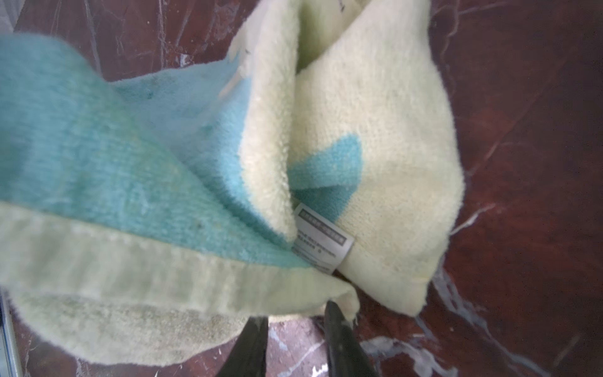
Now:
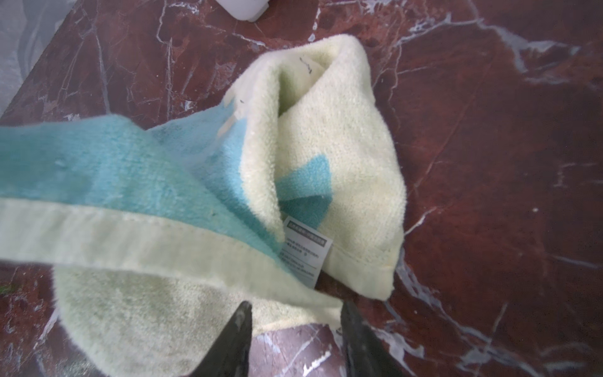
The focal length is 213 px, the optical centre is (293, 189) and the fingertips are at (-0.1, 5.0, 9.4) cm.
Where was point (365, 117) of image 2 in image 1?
[419, 81]
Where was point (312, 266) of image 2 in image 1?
[327, 264]
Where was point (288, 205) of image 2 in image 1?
[301, 192]
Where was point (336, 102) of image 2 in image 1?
[380, 56]
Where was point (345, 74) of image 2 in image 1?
[397, 11]
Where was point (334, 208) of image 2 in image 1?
[357, 199]
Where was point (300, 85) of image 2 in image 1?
[328, 28]
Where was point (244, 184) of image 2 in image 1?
[244, 173]
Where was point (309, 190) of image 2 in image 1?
[330, 181]
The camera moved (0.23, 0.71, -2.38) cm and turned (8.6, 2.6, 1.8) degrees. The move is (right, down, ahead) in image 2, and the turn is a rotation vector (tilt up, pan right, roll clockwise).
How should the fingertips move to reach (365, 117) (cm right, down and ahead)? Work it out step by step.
Match in image 1: (419, 81)
Lens distortion: small
Corrected for the turn = (419, 81) rotated by (-8.6, -2.6, -1.8) degrees = (396, 117)
Disparity in x = 396 - 365 = 31 px
Pixels from centre = 396 - 293 = 103 px
Depth = (focal length * move right - pixels from centre * move ahead) / disparity = (213 * 0.23 - 103 * (-2.38)) / 31 = (48.99 - (-245.14)) / 31 = 294.13 / 31 = 9.5 cm
Right of the camera: about 3.2 cm
Down from the camera: about -3.0 cm
Offset = (right, down, depth) - fingertips = (3.2, -3.0, 9.5) - (-0.1, 5.0, 9.4) = (3.3, -8.0, 0.1) cm
Between the fingers? no
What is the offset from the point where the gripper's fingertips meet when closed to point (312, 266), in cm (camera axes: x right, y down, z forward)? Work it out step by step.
Match in image 1: (327, 264)
Lens distortion: small
Corrected for the turn = (327, 264) rotated by (-8.6, -2.6, -1.8) degrees = (322, 301)
Disparity in y = 301 - 266 = 35 px
Pixels from centre = 301 - 189 = 112 px
Depth = (focal length * move down - pixels from centre * move ahead) / disparity = (213 * 0.71 - 112 * (-2.38)) / 35 = (151.23 - (-266.56)) / 35 = 417.79 / 35 = 11.9 cm
Right of the camera: about 1.0 cm
Down from the camera: about 4.0 cm
Offset = (right, down, depth) - fingertips = (1.0, 4.0, 11.9) - (-0.1, 5.0, 9.4) = (1.1, -1.0, 2.5) cm
Between the fingers? no
